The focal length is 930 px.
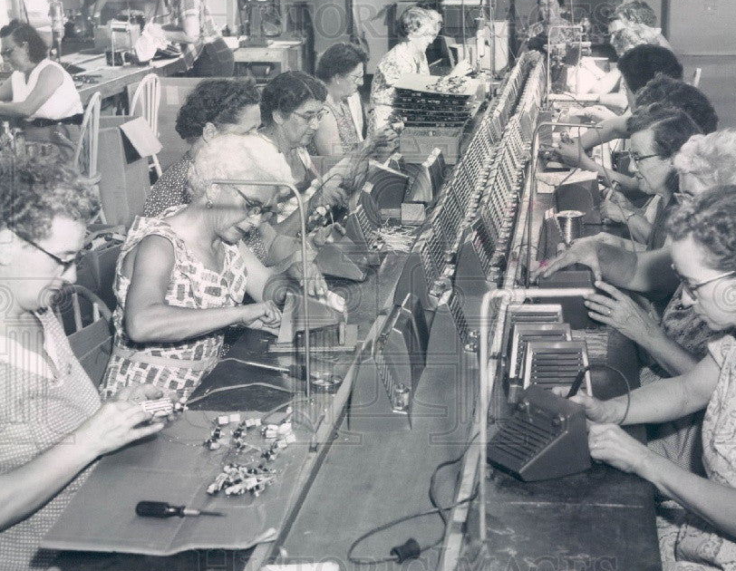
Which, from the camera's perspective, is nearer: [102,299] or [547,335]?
[547,335]

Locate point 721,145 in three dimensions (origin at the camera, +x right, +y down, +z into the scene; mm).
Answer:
(1095, -434, 2853)

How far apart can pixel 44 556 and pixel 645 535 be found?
4.21ft

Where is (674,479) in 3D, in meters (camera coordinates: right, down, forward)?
(0.69, 0.43, 2.05)

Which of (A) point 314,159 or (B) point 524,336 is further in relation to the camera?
(A) point 314,159

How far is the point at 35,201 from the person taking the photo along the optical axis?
2.17 m

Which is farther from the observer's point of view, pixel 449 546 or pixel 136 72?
pixel 136 72

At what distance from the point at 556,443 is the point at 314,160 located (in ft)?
8.15

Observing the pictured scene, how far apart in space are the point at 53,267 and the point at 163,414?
440mm

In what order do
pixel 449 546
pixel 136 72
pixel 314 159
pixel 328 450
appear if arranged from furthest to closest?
pixel 136 72
pixel 314 159
pixel 328 450
pixel 449 546

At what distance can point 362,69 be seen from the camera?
14.6 feet

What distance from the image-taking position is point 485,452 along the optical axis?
6.75 ft

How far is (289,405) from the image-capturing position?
2478mm

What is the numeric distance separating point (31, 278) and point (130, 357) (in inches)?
24.8

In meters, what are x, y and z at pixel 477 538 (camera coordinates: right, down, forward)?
(0.23, 0.53, 1.93)

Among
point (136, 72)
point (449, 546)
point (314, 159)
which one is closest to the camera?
point (449, 546)

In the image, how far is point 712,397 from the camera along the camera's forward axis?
88.0 inches

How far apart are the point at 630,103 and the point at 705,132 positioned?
2.66ft

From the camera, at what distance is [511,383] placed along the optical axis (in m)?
2.55

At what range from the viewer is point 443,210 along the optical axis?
339 centimetres

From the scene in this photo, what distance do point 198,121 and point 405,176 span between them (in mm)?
876

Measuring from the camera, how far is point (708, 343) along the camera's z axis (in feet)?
8.56

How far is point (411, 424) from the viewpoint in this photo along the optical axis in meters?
2.40
